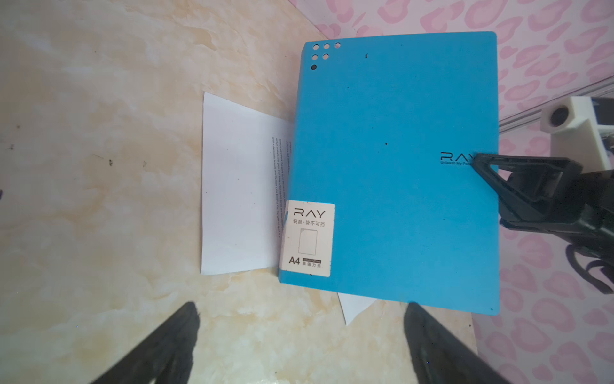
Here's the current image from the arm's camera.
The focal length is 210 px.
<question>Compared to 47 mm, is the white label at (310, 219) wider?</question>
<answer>yes</answer>
